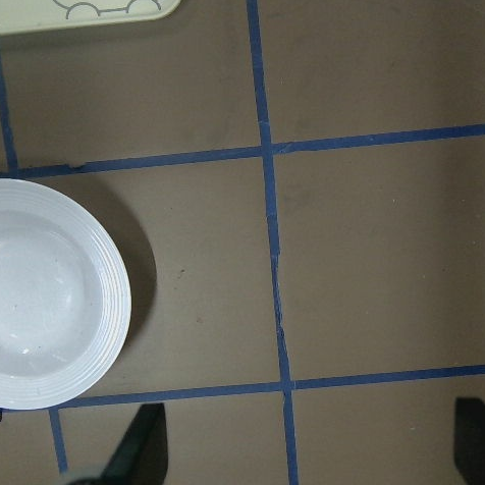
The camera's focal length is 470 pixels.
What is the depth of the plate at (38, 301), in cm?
46.0
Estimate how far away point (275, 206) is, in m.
0.460
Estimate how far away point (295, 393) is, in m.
0.490
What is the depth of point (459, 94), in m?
0.443
